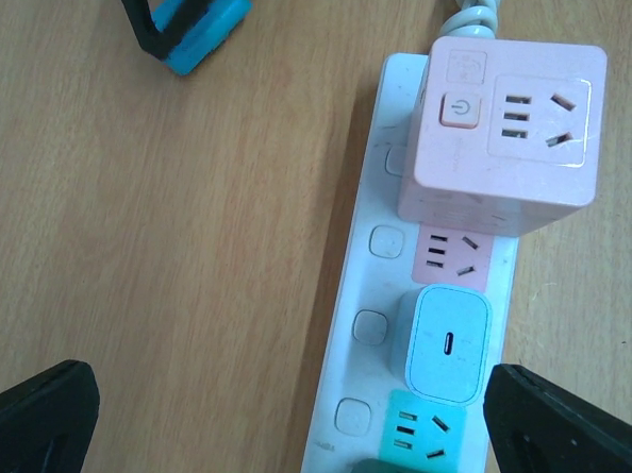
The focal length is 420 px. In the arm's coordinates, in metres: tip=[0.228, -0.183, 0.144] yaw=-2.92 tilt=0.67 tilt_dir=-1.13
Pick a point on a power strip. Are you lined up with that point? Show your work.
Power strip: pixel (363, 403)
Spot straight below the gripper: (331, 353)
Gap right in the image ~ 0.014 m
Gap up in the image ~ -0.023 m
Image right, in the arm's axes = (cos(yaw), sin(yaw)) = (cos(-2.92), sin(-2.92)) = (-0.976, -0.220)
Image up, in the arm's axes = (-sin(yaw), cos(yaw)) = (0.220, -0.976)
Move = gap right * image right + gap up * image up = 0.014 * (-0.976, -0.220) + (-0.023) * (0.220, -0.976) = (-0.019, 0.019) m
Target = tip + move = (0.228, -0.183) + (-0.019, 0.019) = (0.209, -0.164) m
Distance to move = sqrt((-0.019)**2 + 0.019**2) = 0.027 m
Lined up (within 0.02 m)? 0.027 >= 0.02, so no
